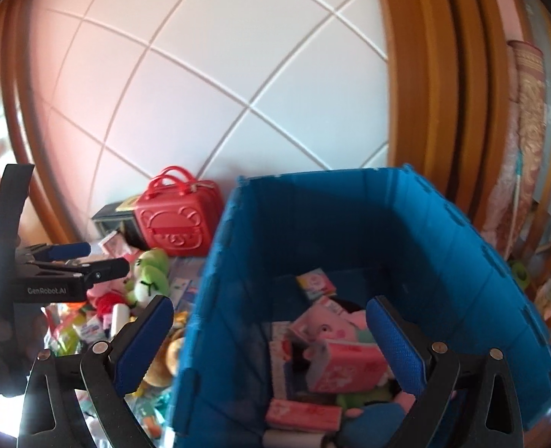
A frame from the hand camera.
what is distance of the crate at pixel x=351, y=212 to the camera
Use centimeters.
55.8 cm
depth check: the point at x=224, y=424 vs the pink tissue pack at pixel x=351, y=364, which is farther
The pink tissue pack at pixel x=351, y=364
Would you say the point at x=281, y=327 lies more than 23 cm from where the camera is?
Yes
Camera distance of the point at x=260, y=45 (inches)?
21.8 in
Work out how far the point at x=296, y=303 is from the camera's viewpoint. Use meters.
0.567 m
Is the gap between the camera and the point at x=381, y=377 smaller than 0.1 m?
No
